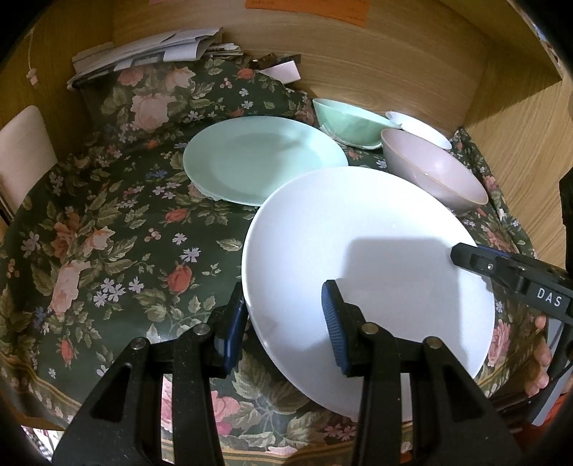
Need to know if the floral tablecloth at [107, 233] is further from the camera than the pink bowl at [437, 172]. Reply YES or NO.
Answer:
NO.
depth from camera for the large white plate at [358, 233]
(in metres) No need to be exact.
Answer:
0.16
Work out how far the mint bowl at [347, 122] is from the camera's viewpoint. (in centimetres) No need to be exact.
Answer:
25
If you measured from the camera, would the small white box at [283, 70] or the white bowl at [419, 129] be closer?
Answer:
small white box
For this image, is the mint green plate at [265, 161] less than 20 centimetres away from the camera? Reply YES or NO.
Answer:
NO.
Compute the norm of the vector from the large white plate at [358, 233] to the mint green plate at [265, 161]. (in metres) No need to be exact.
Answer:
0.13
